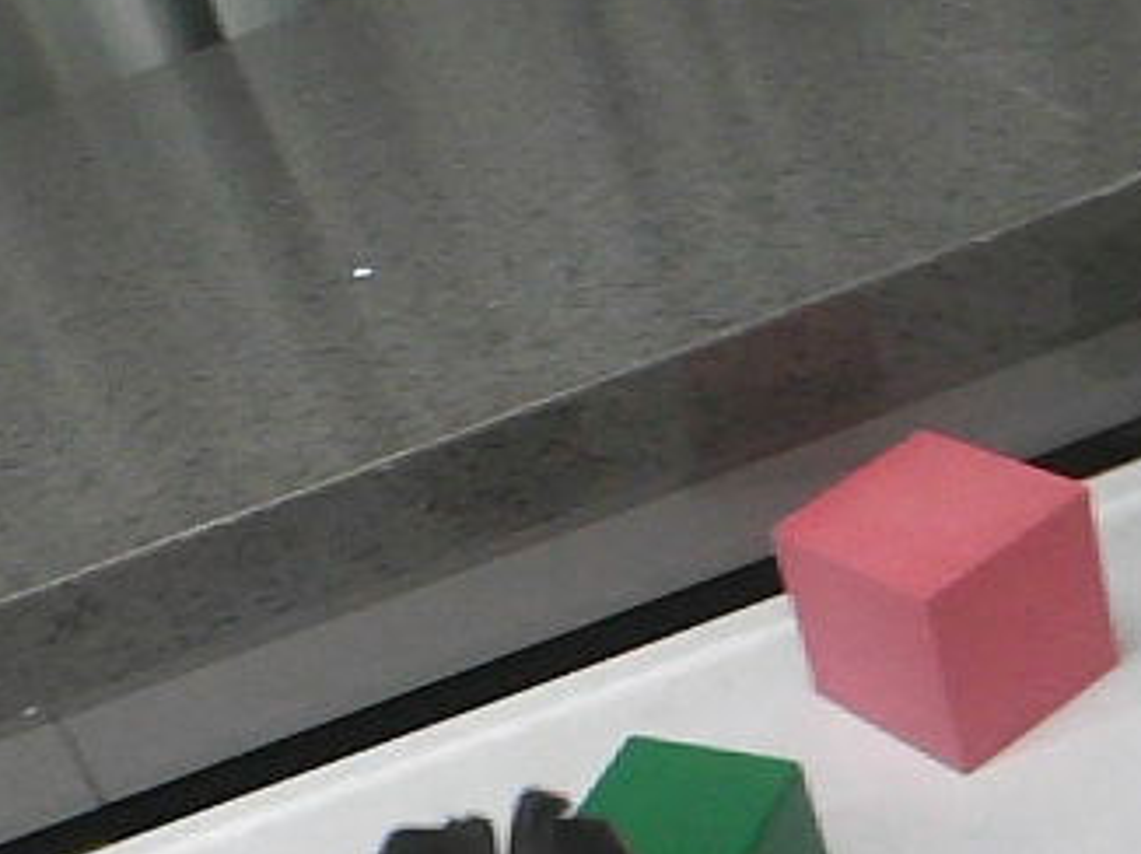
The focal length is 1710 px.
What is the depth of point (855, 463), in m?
0.538
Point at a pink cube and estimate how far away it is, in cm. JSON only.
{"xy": [950, 589], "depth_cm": 43.6}
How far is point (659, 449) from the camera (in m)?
0.523
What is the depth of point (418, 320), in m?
0.590
